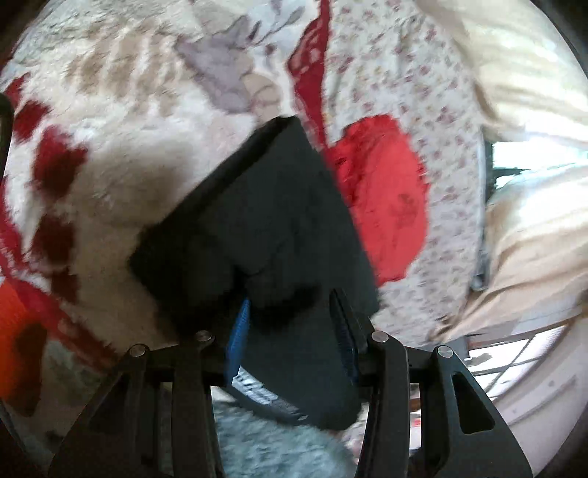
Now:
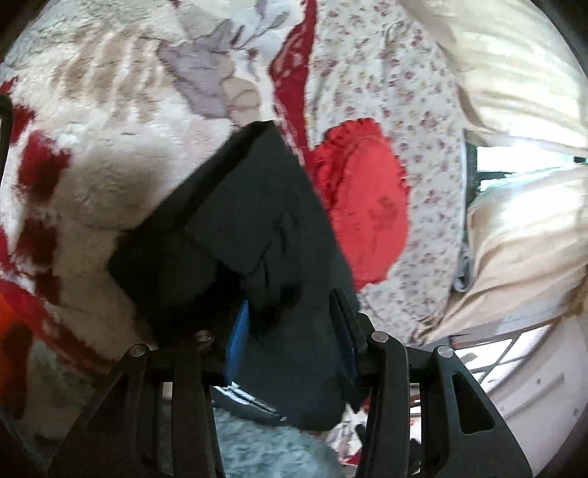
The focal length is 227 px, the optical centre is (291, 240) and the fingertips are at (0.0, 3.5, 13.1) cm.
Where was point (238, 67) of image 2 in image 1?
[256, 63]
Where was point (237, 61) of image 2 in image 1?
[255, 57]
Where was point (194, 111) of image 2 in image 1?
[215, 106]
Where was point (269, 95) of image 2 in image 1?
[288, 91]
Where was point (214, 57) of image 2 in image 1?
[232, 52]
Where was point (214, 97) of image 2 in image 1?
[235, 92]
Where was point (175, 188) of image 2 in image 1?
[199, 183]
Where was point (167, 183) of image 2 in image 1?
[190, 178]
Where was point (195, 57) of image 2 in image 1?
[213, 53]
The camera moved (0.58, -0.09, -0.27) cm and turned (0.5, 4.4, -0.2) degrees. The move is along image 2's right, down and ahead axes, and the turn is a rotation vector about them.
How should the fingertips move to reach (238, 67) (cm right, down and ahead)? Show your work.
Same point in image 1: (256, 63)
Lens distortion: too large to triangulate
Estimated depth ≈ 18.4 cm
Right of the camera ≈ -5.6 cm
Down from the camera ≈ -18.3 cm
From the fingertips = (right, down, depth) - fingertips = (-5.6, -18.3, 18.4) - (0.0, 3.5, 13.1) = (-5.6, -21.8, 5.3) cm
Between the fingers? no
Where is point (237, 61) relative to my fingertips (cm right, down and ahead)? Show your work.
Same point in image 1: (255, 57)
Lens distortion: too large to triangulate
Estimated depth ≈ 18.2 cm
Right of the camera ≈ -5.8 cm
Down from the camera ≈ -19.2 cm
From the fingertips = (right, down, depth) - fingertips = (-5.8, -19.2, 18.2) - (0.0, 3.5, 13.1) = (-5.8, -22.7, 5.1) cm
Between the fingers? no
